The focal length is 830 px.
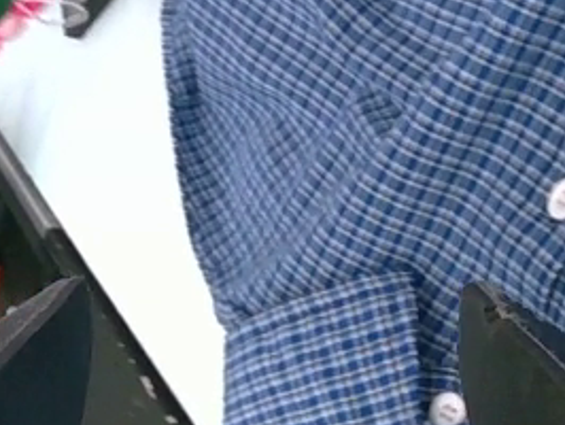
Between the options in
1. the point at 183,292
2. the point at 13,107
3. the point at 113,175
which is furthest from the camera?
the point at 13,107

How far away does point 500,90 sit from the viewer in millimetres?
255

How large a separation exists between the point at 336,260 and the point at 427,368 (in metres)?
0.049

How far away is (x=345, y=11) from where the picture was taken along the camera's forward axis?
0.314 m

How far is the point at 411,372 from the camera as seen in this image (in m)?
0.263

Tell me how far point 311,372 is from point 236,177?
4.42 inches

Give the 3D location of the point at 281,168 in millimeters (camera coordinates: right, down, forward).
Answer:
(0, -18, 341)

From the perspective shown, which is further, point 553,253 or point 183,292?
point 183,292

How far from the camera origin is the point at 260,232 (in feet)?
1.139

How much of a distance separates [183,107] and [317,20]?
9.8 cm

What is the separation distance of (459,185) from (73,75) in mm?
320

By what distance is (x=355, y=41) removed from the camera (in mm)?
312

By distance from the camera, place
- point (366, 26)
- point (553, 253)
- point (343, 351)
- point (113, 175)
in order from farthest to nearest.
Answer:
point (113, 175) → point (366, 26) → point (343, 351) → point (553, 253)

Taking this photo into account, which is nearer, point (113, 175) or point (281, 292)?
point (281, 292)

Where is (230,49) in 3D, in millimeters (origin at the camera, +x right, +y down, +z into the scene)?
(-22, -70, 357)

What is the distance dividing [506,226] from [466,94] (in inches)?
1.68

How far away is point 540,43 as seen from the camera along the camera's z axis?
0.249 metres

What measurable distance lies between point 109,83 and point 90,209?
0.073 metres

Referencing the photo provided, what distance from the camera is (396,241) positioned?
283 millimetres

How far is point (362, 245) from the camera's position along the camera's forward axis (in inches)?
11.26

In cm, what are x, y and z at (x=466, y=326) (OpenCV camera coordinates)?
(3.1, 1.9, 14.2)

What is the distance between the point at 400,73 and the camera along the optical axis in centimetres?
30.2

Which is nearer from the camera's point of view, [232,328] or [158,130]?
[232,328]
